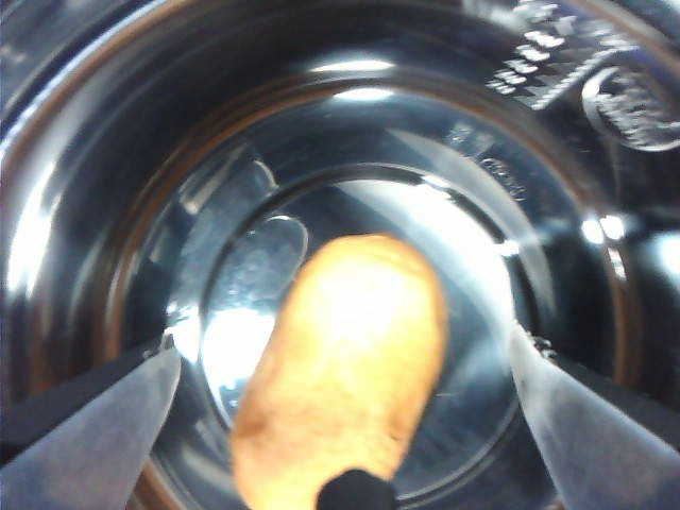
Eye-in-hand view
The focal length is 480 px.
- In the camera on the hand, the orange-brown potato at x=340, y=361 is how much up or down from the gripper center line in millimetres?
- 1 millimetre down
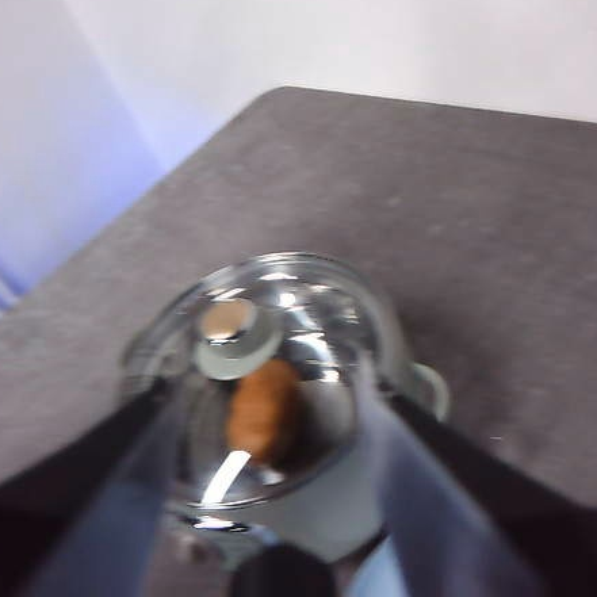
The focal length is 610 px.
- In the camera on the hand, the potato at x=263, y=412 is how much up or down from the gripper center line?
Options: 215 millimetres down | 215 millimetres up
- 215 millimetres down
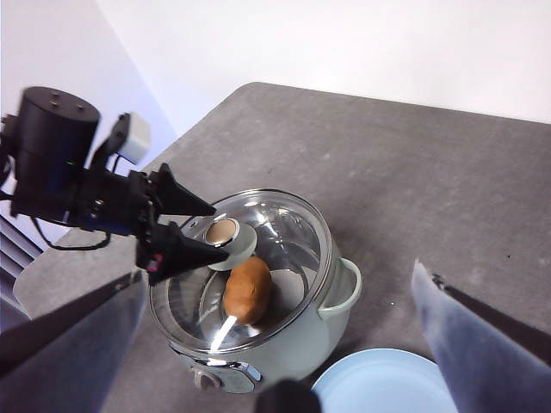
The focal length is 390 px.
- In the camera on the hand, the steamer at x=294, y=335 is how much up or down from the gripper center line?
Options: 213 millimetres up | 213 millimetres down
- 213 millimetres down
